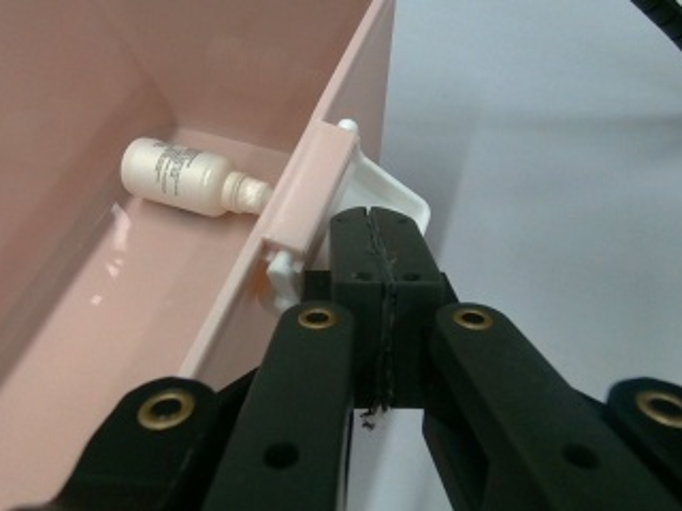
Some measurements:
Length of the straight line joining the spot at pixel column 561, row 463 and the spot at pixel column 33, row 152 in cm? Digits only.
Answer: 24.3
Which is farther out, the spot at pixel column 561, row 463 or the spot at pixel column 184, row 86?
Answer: spot at pixel column 184, row 86
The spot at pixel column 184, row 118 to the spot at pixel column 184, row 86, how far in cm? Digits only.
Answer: 2.5
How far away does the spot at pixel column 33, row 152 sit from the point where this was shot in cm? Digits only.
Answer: 21.2
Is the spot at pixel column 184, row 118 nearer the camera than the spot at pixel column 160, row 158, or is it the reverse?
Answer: spot at pixel column 160, row 158
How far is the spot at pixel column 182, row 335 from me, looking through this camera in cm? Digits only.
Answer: 21.2
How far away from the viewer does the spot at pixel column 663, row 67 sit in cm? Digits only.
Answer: 29.5
